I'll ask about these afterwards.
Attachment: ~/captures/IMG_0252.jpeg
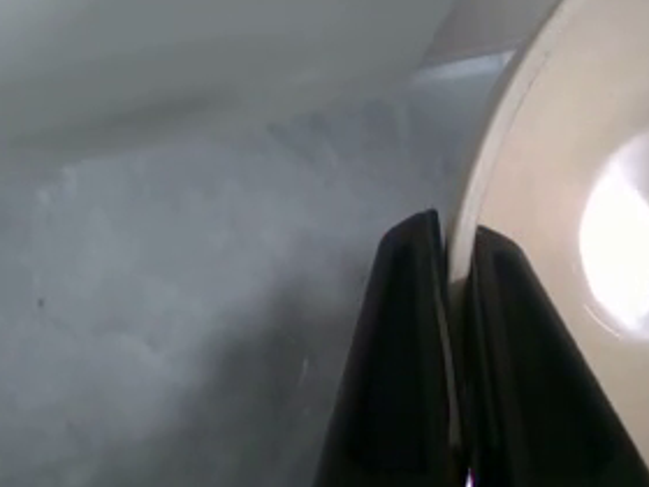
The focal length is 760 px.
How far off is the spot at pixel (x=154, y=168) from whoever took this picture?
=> 66.0 cm
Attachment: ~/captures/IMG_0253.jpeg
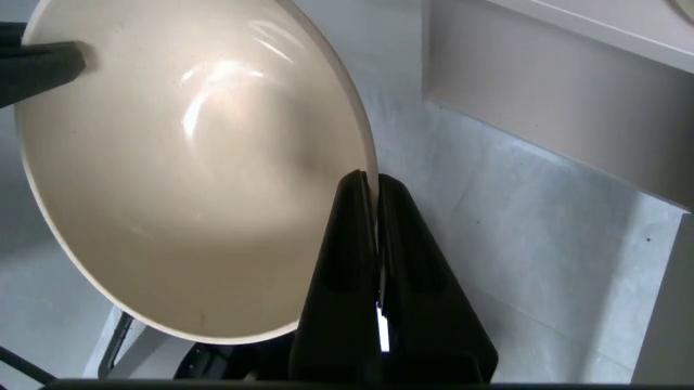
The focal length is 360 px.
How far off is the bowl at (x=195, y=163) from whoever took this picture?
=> 21.2 cm
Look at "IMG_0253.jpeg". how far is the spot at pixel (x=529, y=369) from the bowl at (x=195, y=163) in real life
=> 63.4 cm
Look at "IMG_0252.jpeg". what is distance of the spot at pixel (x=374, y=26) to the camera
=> 41.5 cm
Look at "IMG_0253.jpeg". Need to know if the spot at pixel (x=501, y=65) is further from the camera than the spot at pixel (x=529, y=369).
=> No
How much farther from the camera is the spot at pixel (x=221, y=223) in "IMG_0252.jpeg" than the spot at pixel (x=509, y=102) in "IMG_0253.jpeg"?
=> 16.0 cm
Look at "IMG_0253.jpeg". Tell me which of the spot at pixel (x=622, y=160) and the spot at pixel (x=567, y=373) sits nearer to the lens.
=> The spot at pixel (x=622, y=160)
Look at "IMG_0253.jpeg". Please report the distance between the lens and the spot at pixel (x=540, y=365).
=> 59.1 cm
